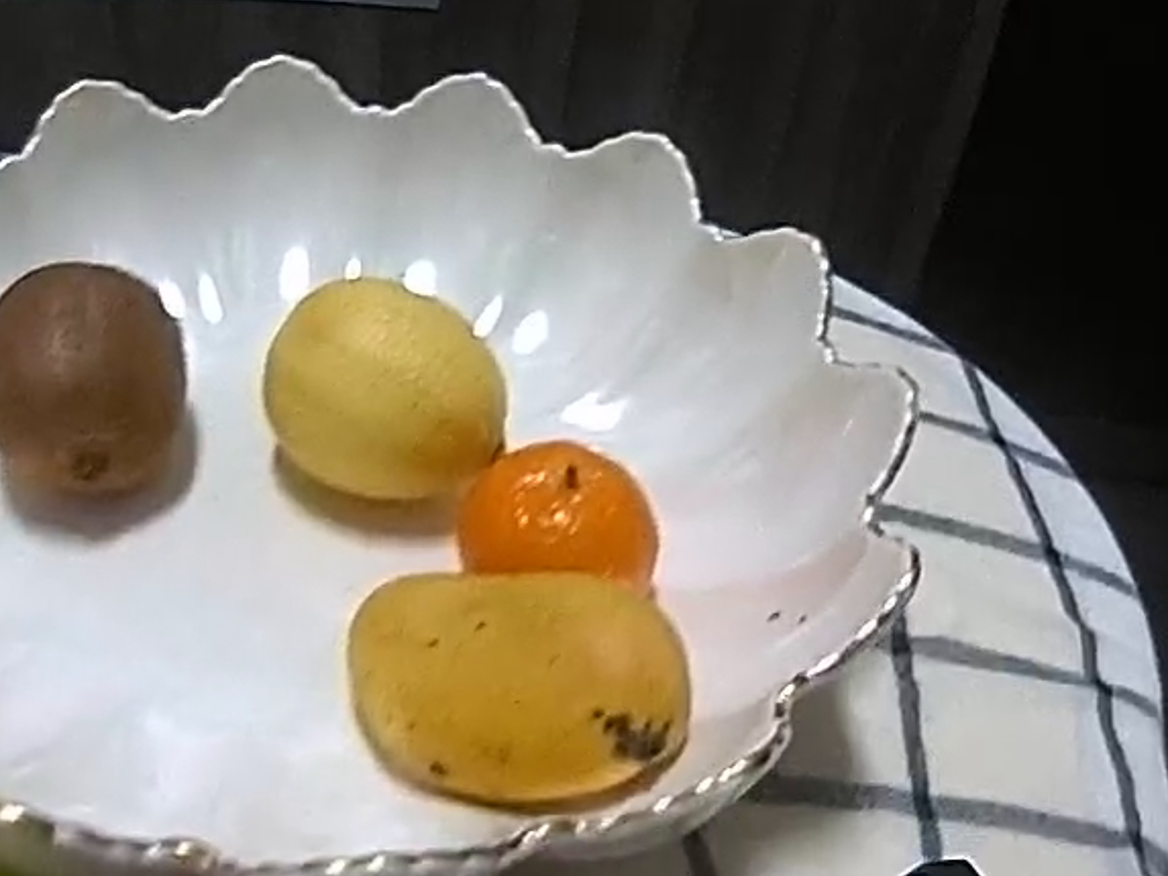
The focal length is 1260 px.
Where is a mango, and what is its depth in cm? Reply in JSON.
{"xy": [516, 683], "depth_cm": 24.4}
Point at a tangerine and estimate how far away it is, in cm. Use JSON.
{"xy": [555, 518], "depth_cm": 28.2}
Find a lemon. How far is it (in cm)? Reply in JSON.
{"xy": [384, 386], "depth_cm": 29.9}
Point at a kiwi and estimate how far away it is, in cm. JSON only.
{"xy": [80, 392], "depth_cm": 29.4}
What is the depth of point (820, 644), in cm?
24.7
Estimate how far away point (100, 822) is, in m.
0.252
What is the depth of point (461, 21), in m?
0.834
